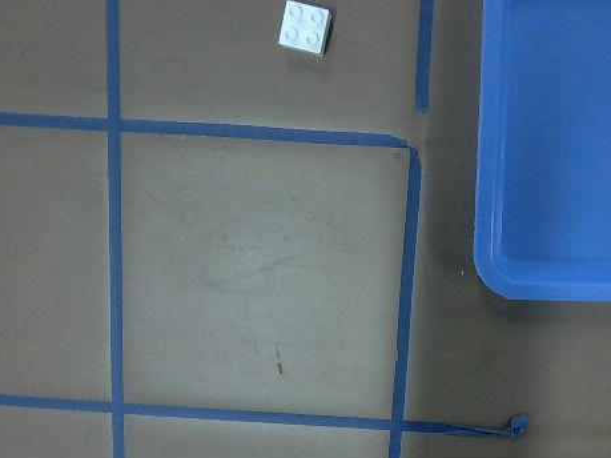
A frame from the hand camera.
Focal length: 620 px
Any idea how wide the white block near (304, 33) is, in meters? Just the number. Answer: 0.035
